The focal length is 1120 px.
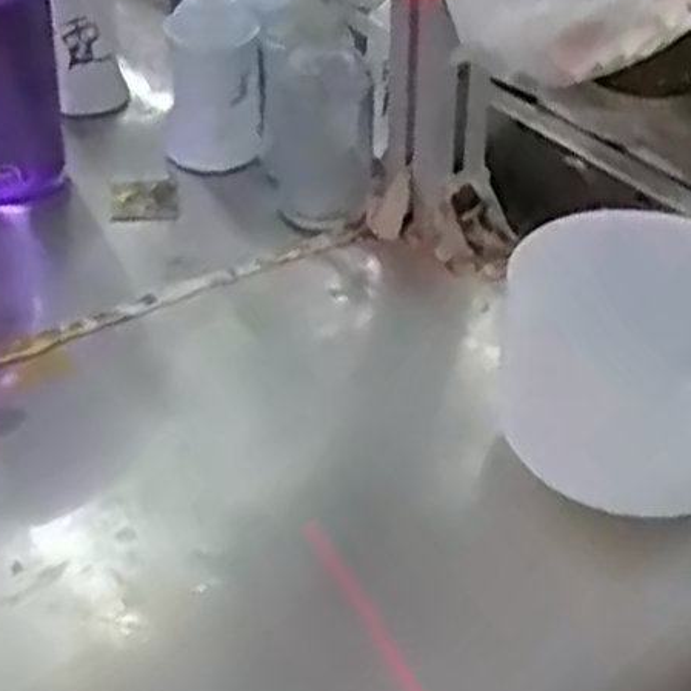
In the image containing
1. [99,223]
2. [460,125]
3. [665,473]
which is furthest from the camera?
[99,223]

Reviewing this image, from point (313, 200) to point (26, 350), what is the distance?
0.192 m

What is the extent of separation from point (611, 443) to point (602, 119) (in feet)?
0.955

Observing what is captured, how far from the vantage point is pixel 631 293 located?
464 mm

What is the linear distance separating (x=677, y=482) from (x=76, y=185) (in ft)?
1.300

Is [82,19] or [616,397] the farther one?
[82,19]

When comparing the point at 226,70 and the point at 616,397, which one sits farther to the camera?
the point at 226,70

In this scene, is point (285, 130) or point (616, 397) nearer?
point (616, 397)

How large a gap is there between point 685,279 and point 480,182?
186 mm

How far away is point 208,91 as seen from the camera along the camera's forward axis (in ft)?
2.171

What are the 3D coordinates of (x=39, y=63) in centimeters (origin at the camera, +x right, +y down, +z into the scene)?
(-17.5, -16.1, 64.5)

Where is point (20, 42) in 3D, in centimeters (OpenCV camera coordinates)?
(-17.8, -16.6, 61.7)

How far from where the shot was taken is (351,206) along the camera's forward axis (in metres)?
0.657

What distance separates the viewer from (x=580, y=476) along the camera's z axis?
0.451 m

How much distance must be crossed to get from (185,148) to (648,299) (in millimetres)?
336

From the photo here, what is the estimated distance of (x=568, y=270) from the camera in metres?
0.473

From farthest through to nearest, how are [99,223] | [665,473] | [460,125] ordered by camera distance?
1. [99,223]
2. [460,125]
3. [665,473]

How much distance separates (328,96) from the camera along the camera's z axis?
1.991ft

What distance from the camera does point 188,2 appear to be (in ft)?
2.106

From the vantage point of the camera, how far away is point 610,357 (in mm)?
459

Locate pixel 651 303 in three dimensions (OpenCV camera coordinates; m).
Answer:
(0.127, -0.017, 0.458)

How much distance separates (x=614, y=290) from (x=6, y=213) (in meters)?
0.348

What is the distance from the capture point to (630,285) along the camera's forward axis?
0.464 metres
